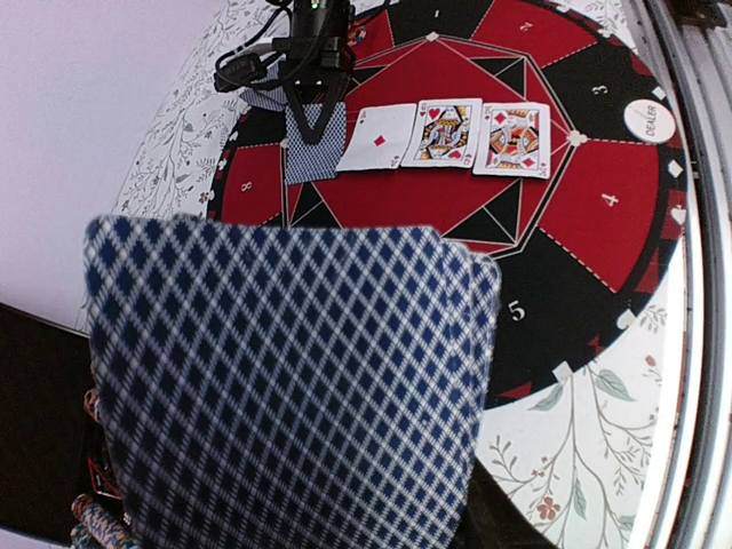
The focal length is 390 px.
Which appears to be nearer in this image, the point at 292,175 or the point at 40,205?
the point at 292,175

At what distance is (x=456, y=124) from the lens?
1.071ft

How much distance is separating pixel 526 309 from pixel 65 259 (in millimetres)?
606

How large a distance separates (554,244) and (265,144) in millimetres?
319

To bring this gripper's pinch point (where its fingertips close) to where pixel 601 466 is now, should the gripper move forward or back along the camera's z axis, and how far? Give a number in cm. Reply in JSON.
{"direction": "forward", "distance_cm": 10.9}

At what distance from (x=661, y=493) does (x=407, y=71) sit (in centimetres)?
43.6

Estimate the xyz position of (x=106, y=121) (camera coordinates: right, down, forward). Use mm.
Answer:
(-410, -237, 503)

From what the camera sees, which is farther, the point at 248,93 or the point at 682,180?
the point at 248,93

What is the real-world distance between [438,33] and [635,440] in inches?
16.88

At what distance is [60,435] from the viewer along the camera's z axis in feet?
1.132

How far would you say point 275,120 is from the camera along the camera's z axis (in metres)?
0.427

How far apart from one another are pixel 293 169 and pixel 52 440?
1.445ft

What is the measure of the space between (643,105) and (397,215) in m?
0.243

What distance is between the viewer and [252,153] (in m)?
0.423

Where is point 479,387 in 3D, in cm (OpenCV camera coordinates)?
(2.2, 2.2, 7.0)

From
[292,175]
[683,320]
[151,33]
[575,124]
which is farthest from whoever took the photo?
[151,33]

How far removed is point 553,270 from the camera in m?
0.257

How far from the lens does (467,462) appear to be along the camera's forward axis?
69mm

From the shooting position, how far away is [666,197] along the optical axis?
0.233 m

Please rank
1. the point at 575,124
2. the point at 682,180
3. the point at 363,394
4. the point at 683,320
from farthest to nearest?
the point at 575,124
the point at 682,180
the point at 683,320
the point at 363,394

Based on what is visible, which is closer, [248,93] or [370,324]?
[370,324]

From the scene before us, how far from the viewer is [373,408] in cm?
6.1

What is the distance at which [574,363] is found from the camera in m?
0.231

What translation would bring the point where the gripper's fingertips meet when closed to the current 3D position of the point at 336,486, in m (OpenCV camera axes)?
(-0.005, -0.016, -0.036)

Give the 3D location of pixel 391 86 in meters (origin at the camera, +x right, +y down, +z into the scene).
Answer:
(0.030, -0.190, 0.374)

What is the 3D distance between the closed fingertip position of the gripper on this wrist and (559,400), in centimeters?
19.2

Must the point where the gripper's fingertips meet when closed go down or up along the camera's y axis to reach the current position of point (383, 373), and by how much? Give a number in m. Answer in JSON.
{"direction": "up", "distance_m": 0.035}
